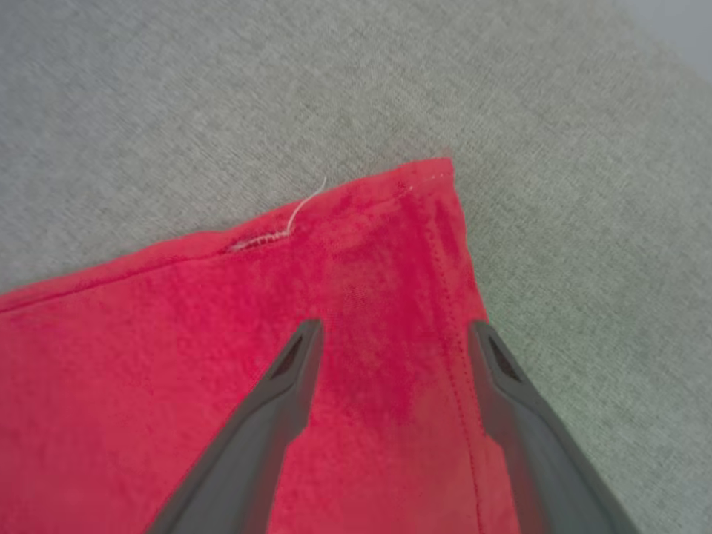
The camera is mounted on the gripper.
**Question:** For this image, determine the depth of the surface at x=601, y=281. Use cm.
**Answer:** about 14.0 cm

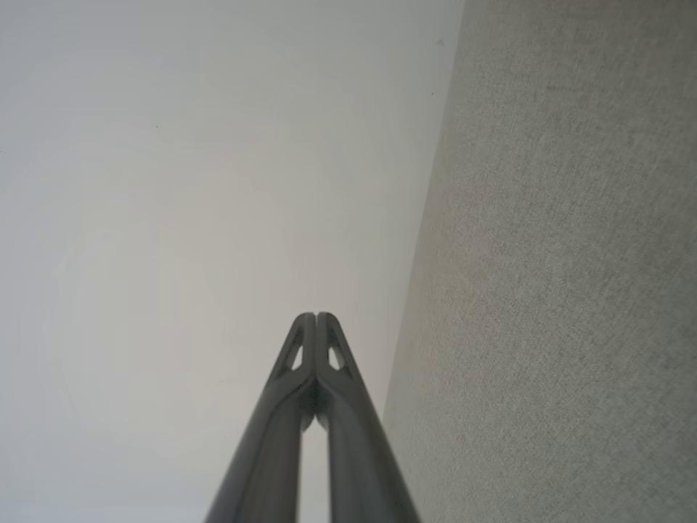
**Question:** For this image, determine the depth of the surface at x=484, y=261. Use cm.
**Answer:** about 25.4 cm

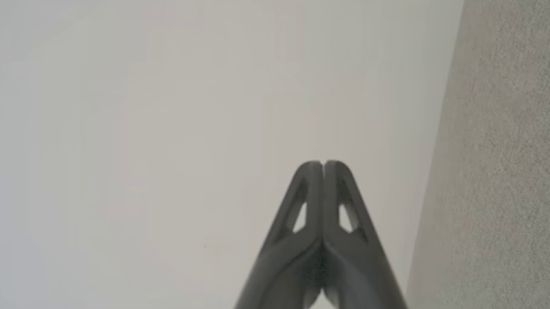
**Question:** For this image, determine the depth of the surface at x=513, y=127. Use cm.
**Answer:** about 25.3 cm

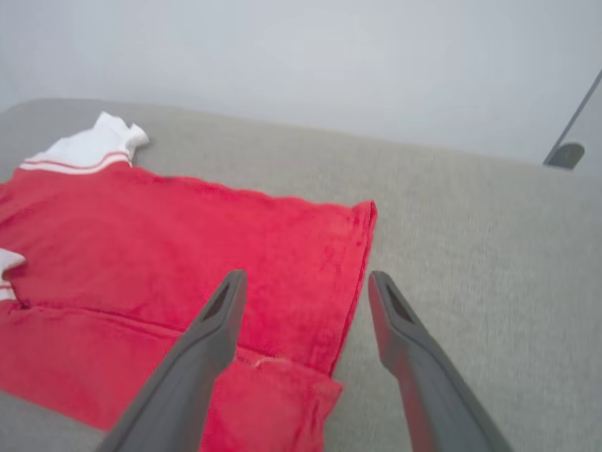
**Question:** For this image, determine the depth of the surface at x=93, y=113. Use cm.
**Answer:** about 48.8 cm

